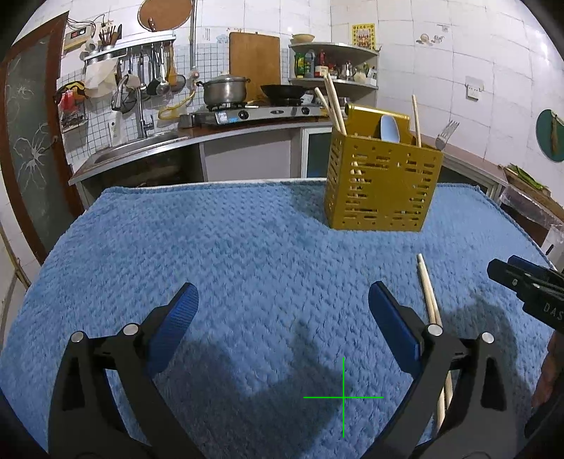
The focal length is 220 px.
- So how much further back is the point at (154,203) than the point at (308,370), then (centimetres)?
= 20.8
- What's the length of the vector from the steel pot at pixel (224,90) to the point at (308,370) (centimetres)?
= 121.1
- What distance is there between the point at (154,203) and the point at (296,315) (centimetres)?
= 32.0
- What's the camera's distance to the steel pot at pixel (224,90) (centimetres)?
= 96.7
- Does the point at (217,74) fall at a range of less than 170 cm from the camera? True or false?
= true
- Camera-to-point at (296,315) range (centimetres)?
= 18.4
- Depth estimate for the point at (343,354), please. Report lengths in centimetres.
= 15.1
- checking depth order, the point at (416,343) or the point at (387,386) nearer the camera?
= point at (416,343)
